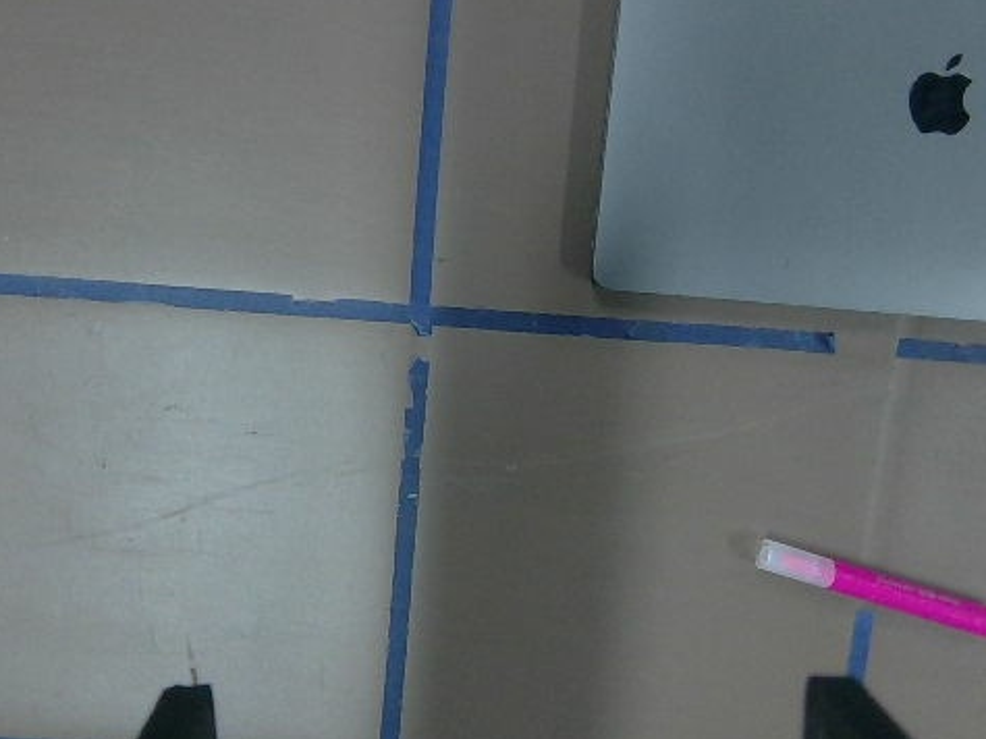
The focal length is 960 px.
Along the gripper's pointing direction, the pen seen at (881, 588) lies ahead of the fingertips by 32.1 cm.
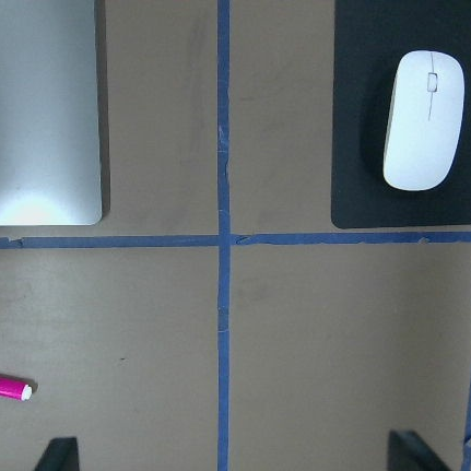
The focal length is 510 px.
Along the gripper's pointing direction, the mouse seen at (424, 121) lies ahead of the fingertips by 26.9 cm.
